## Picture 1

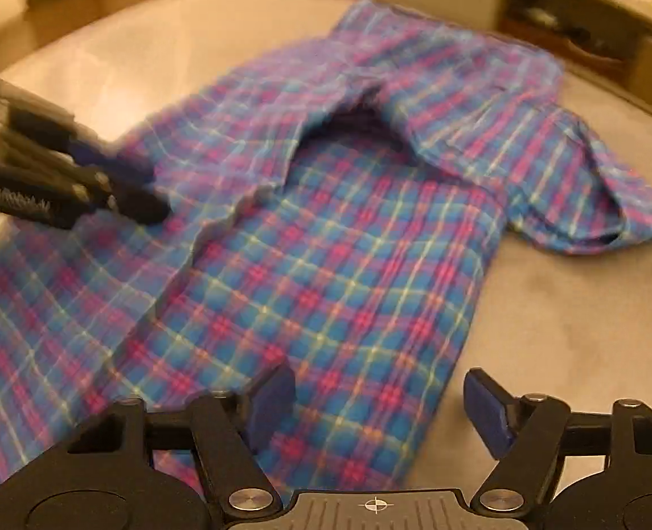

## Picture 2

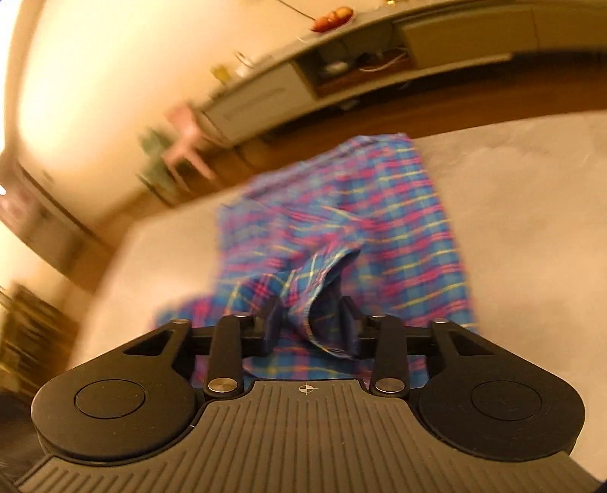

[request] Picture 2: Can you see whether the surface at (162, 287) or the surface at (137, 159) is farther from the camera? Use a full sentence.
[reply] Of the surface at (162, 287) and the surface at (137, 159), the one farther from the camera is the surface at (137, 159).
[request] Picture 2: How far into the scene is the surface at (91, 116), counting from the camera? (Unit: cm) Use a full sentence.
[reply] The surface at (91, 116) sits 187 centimeters from the camera.
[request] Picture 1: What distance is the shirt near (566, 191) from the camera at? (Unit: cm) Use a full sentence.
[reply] The distance from the camera to the shirt near (566, 191) is 22 centimeters.
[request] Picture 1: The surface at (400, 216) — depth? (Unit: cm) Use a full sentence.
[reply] Relative to the camera, the surface at (400, 216) sits at a depth of 22 centimeters.
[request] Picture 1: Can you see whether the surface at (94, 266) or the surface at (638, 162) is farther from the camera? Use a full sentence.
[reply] Given the surface at (94, 266) and the surface at (638, 162), the farther one from the lens is the surface at (638, 162).
